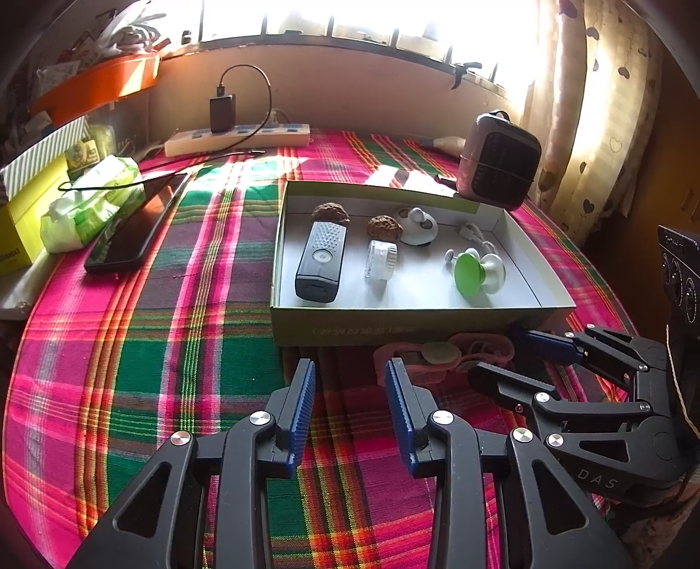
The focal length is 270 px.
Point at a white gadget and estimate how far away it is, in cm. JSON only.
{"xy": [417, 226], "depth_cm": 23.1}
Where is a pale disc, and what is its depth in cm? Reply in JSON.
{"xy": [440, 355], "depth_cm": 14.3}
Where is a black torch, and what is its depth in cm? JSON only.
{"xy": [322, 263], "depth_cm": 17.0}
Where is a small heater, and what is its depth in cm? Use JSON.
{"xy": [499, 160], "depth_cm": 28.6}
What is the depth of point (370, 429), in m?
0.130
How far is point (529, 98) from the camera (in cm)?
38.5
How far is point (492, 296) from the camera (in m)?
0.212
